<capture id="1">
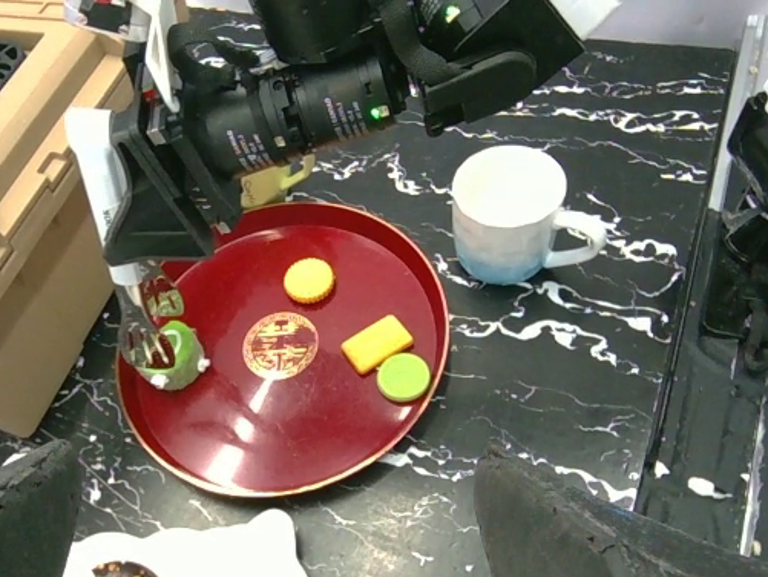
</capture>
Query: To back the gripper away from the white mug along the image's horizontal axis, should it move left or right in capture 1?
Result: left
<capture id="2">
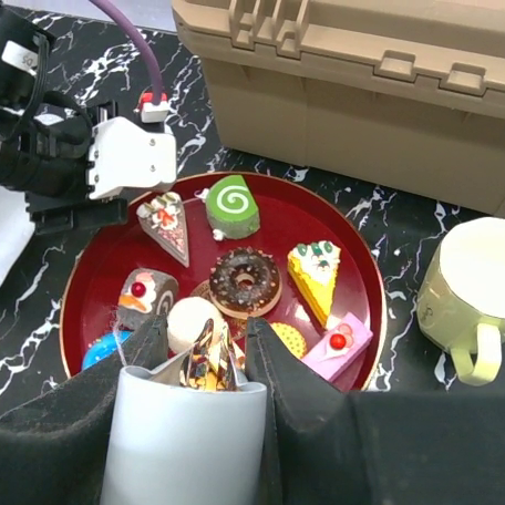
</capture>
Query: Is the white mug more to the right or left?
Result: right
